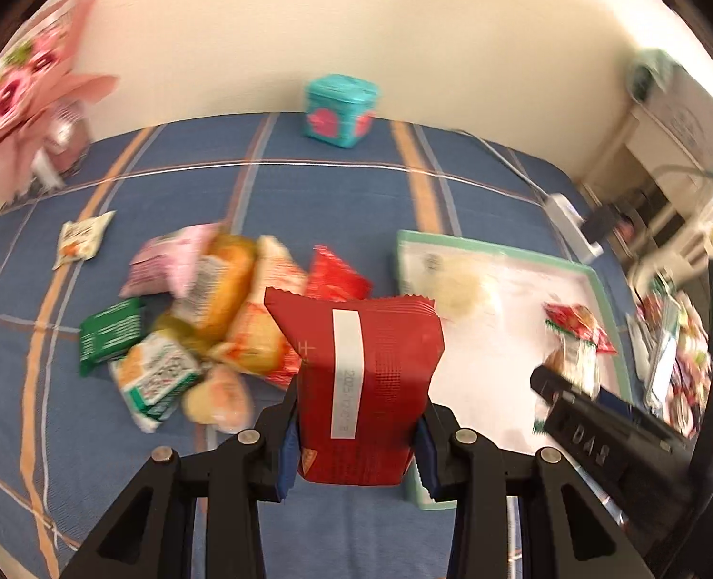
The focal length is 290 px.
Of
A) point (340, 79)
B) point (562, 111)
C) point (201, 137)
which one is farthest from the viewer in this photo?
point (562, 111)

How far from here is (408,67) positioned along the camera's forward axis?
35.8 centimetres

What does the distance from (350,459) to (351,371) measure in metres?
0.04

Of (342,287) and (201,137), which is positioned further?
(201,137)

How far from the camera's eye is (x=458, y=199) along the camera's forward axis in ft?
1.13

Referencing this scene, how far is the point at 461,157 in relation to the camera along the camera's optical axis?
1.332ft

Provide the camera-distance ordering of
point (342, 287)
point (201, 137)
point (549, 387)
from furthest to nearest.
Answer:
1. point (201, 137)
2. point (342, 287)
3. point (549, 387)

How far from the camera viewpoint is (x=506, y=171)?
422mm

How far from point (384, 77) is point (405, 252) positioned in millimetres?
328

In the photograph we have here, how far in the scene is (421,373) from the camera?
8.5 centimetres

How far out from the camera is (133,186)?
0.924 ft

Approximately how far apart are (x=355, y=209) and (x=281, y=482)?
27.7 cm

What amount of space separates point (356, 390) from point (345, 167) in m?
0.31

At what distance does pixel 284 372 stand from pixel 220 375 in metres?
0.04

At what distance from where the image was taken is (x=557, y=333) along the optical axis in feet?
0.87

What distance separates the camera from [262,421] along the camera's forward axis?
0.08m

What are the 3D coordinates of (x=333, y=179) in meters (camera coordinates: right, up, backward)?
(-0.026, 0.129, -0.324)

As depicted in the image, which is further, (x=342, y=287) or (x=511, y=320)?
(x=511, y=320)

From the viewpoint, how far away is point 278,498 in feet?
0.20

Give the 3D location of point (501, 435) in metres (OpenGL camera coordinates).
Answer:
(0.128, -0.124, -0.209)

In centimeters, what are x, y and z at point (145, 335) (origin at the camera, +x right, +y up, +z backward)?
(-16.8, -3.4, -18.7)

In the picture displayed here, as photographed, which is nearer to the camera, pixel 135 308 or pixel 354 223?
pixel 135 308

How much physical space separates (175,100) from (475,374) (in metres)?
0.57
